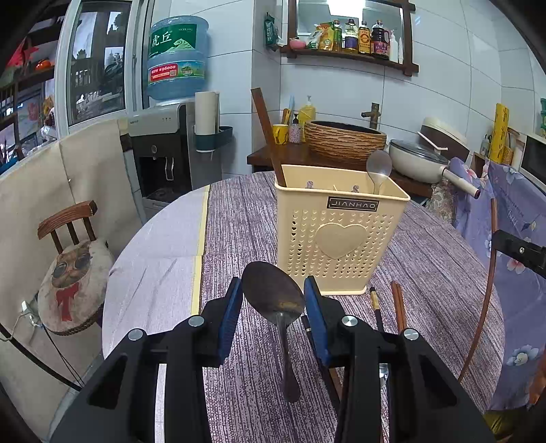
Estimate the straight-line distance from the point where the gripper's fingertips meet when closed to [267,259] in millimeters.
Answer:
192

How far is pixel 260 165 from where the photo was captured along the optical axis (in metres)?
0.838

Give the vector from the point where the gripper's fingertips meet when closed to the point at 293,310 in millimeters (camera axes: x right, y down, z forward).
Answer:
(12, 14, -14)

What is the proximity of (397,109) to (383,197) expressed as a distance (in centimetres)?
109.8

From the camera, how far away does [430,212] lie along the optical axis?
0.479 meters

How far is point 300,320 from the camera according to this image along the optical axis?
0.235 meters

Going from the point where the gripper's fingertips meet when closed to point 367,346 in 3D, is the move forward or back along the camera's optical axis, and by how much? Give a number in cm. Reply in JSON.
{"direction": "back", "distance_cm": 7.0}

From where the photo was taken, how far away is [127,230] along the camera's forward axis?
2.664ft

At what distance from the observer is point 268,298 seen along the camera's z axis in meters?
0.119

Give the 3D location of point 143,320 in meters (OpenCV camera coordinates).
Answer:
(-0.167, 0.119, 0.212)

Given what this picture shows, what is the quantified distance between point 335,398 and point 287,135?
1.098 m

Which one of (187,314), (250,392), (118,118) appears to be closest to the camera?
(250,392)

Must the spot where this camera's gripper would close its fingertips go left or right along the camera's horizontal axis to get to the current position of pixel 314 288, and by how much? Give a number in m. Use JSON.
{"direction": "right", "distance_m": 0.022}

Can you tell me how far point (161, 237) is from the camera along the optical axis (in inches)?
13.86

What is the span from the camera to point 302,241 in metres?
0.215

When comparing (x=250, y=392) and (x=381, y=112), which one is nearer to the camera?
(x=250, y=392)

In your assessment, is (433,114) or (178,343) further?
(433,114)

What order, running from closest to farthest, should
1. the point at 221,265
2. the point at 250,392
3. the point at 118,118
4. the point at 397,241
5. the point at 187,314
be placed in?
1. the point at 250,392
2. the point at 187,314
3. the point at 221,265
4. the point at 397,241
5. the point at 118,118

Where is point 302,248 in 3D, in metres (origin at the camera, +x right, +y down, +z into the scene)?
(0.030, 0.021, 0.221)

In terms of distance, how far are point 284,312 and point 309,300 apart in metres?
0.021

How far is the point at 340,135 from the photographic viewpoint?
69.9 centimetres

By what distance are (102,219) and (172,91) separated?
0.592 m

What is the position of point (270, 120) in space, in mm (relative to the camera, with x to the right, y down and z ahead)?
(-15, -565, 992)

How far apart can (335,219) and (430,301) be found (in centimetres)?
22.5

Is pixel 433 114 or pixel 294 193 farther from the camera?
pixel 433 114

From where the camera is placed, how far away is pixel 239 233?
376mm

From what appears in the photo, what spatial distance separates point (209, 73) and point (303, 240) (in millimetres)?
922
